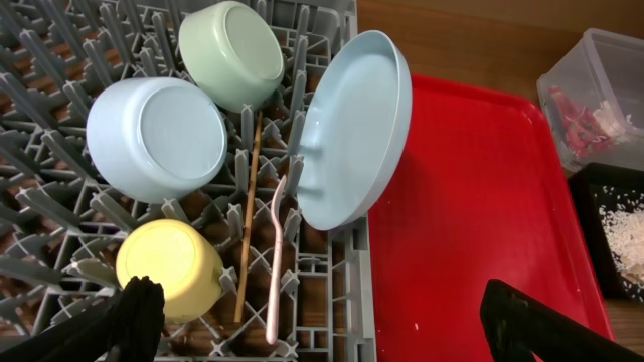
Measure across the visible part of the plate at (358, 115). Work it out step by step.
True size ~ 17.3 cm
Edge pixels: (322, 229), (386, 35)
Apparent size = sqrt((386 - 322)**2 + (229 - 35)**2) = 204 px
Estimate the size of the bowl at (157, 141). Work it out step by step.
True size ~ 10.5 cm
Edge pixels: (156, 77), (156, 202)
Apparent size = 202 - 77 = 125 px
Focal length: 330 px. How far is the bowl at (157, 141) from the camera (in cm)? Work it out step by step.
Depth = focal length * true size / apparent size = 330 * 10.5 / 125 = 27.7 cm
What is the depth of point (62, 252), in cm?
29.5
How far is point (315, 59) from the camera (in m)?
0.46
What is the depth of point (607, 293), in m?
0.39
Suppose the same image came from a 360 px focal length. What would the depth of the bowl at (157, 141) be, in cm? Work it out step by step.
Depth = focal length * true size / apparent size = 360 * 10.5 / 125 = 30.2 cm
